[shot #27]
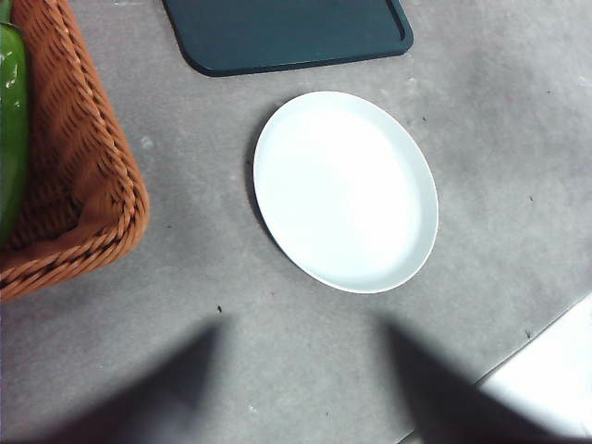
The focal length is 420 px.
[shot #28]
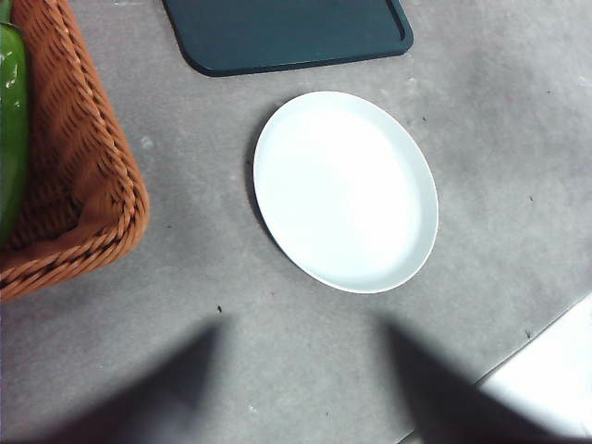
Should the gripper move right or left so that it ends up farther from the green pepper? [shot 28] right
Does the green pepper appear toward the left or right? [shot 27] left
